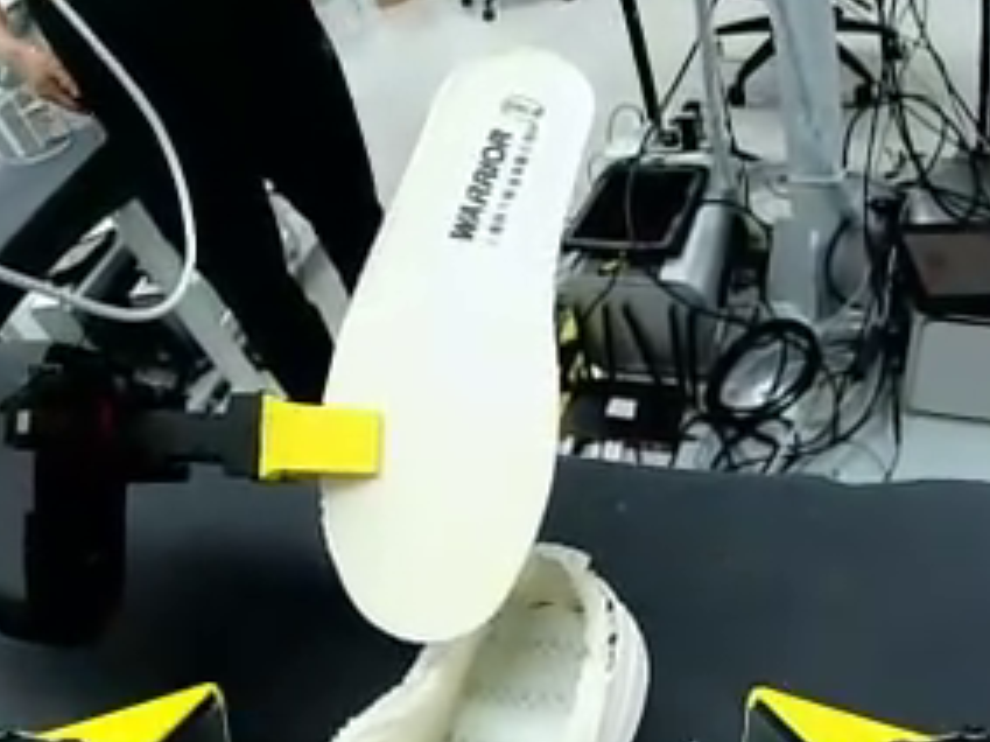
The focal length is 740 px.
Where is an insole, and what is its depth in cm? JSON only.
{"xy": [449, 351], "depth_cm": 24.7}
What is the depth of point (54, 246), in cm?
110.3
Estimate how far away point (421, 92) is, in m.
2.730
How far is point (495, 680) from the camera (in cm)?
29.8
